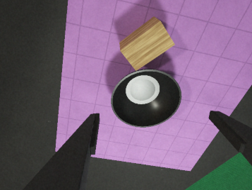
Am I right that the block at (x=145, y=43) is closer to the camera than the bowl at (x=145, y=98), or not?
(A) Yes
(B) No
(A)

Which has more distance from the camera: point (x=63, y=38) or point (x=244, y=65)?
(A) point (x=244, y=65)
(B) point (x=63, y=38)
(A)

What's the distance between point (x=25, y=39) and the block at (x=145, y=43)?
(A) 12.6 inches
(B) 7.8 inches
(B)

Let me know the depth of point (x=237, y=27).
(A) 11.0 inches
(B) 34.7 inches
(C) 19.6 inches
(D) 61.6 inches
(A)

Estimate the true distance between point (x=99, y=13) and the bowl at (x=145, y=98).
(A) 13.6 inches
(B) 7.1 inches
(B)

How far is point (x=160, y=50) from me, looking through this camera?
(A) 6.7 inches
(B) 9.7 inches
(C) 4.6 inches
(B)

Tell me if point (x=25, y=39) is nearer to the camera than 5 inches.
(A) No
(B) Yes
(A)

